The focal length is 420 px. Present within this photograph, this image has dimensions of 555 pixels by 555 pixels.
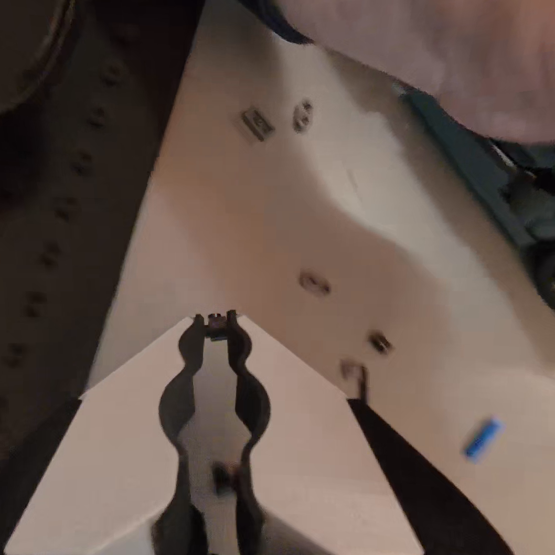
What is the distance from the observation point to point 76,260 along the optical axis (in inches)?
6.57

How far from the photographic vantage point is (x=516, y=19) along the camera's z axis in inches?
4.53

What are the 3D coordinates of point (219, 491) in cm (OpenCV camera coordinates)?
(-2.5, 9.3, 16.7)

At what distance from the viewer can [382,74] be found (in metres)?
0.263

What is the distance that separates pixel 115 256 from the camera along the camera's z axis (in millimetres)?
182

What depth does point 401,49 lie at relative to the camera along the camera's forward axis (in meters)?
0.150

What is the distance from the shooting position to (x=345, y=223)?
22.9 centimetres

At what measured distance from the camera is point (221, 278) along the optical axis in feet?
0.662

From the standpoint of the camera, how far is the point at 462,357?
22.2 centimetres

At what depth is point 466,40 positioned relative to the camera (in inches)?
5.09
